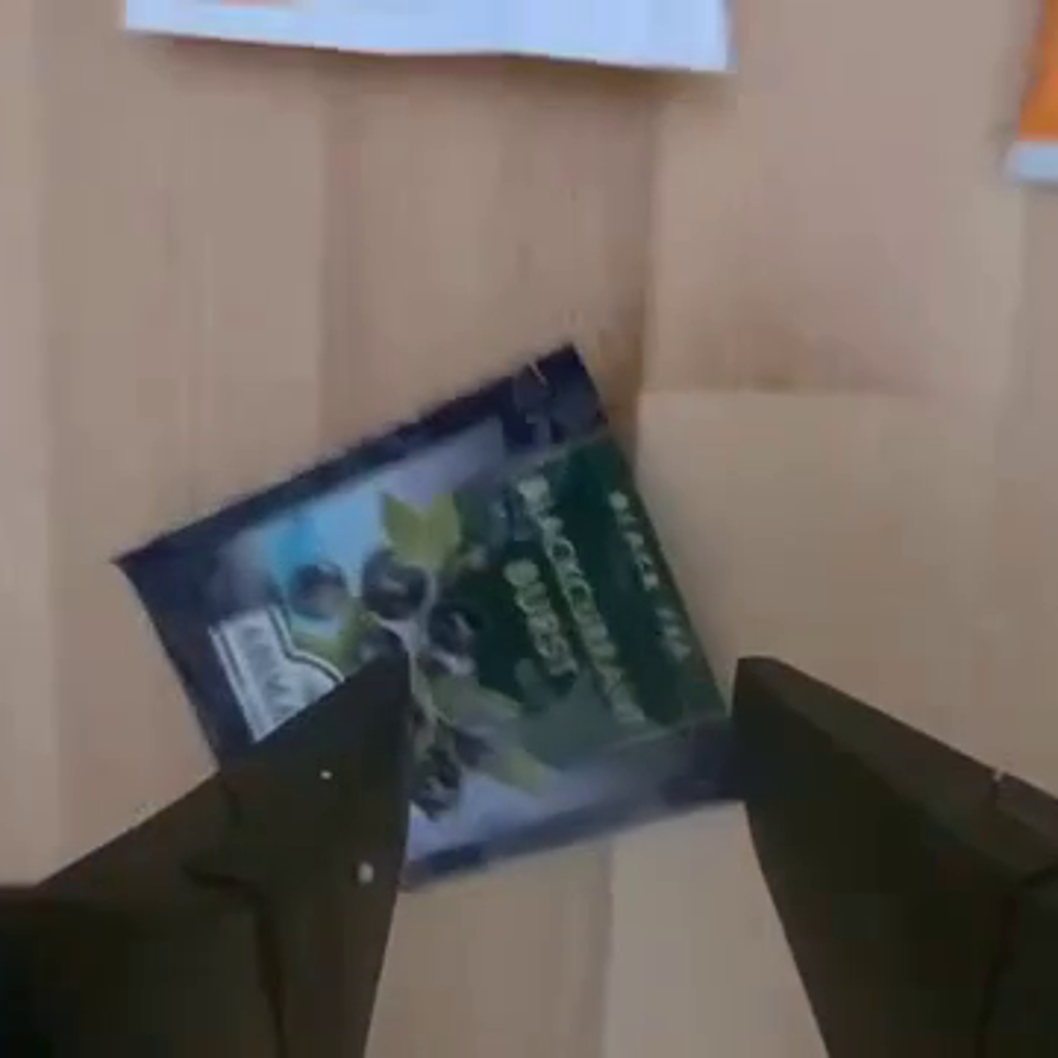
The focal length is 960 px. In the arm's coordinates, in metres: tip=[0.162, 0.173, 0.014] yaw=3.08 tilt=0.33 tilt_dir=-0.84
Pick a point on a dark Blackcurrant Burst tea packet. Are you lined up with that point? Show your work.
Dark Blackcurrant Burst tea packet: pixel (454, 548)
Spot straight below the gripper: (610, 657)
Gap right in the picture ≈ -0.021 m
Gap up in the picture ≈ 0.014 m
Picture right, in the arm's axes = (cos(yaw), sin(yaw)) = (cos(3.08), sin(3.08)) = (-0.998, 0.062)
Picture up, in the arm's axes = (-sin(yaw), cos(yaw)) = (-0.062, -0.998)
Move = gap right · picture right + gap up · picture up = -0.021 · (-0.998, 0.062) + 0.014 · (-0.062, -0.998) = (0.020, -0.015) m
Goal = tip + move = (0.162, 0.173) + (0.020, -0.015) = (0.182, 0.158) m
Distance to move = √(0.020² + (-0.015)²) = 0.025 m
Lined up (within 0.02 m)? 0.025 ≥ 0.02, so no
